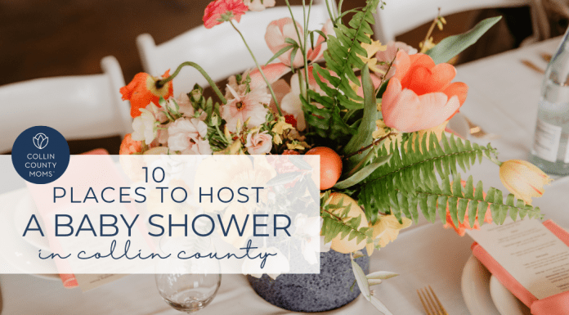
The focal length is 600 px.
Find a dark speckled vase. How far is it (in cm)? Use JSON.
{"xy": [312, 285], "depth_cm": 76.9}
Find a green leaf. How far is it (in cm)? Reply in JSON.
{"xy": [366, 119], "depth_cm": 64.2}
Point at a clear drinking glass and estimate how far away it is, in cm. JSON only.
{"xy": [190, 277], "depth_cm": 81.6}
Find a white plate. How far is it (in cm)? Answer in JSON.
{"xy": [24, 219], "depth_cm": 87.9}
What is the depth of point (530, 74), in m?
1.193
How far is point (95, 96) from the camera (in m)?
1.141
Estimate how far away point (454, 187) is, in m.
0.656
